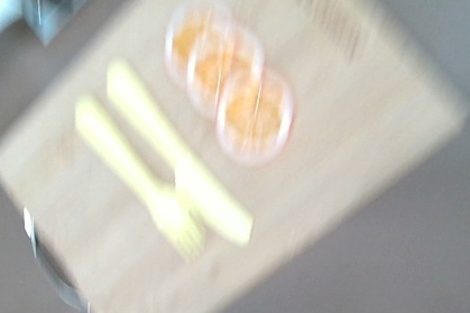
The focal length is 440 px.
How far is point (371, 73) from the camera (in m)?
0.304
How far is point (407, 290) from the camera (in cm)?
32.1
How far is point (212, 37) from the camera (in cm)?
32.9
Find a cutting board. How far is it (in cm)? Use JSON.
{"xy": [375, 111], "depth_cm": 30.6}
